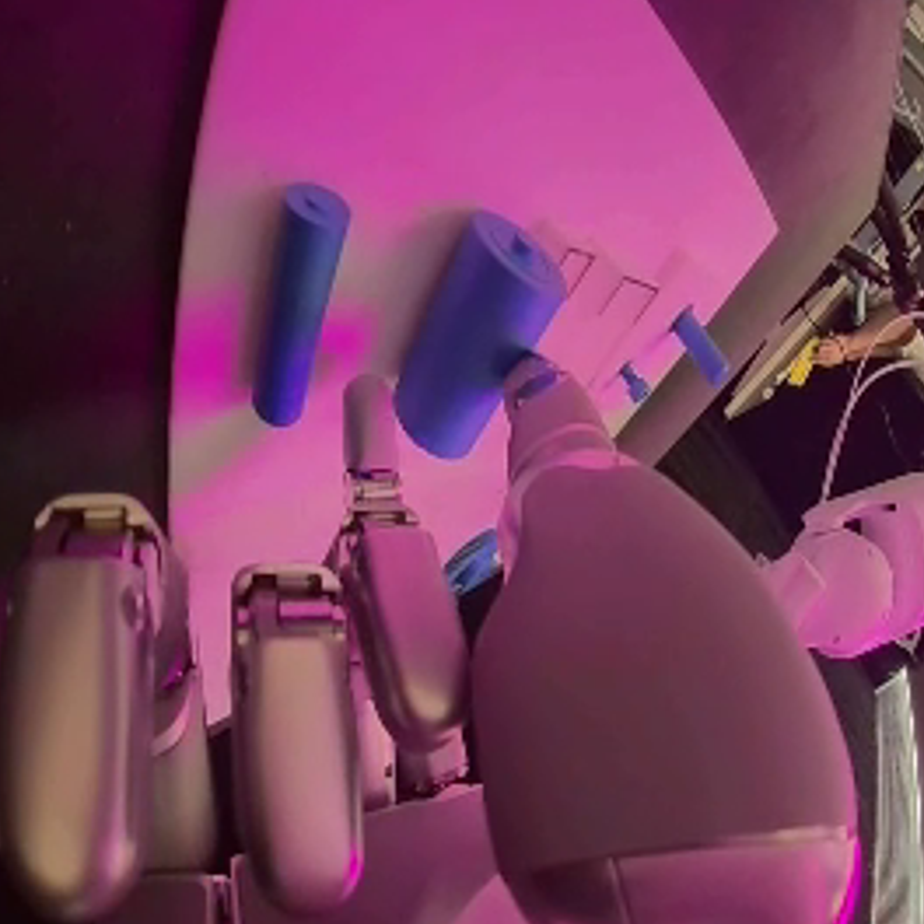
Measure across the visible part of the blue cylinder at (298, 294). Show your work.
Actual size ≈ 4.8 cm
Edge pixels: (273, 425), (320, 188)
Size in pixels = √((320 - 273)² + (425 - 188)²) = 242 px
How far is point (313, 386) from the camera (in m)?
0.135
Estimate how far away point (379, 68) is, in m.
0.077
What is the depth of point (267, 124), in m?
0.073
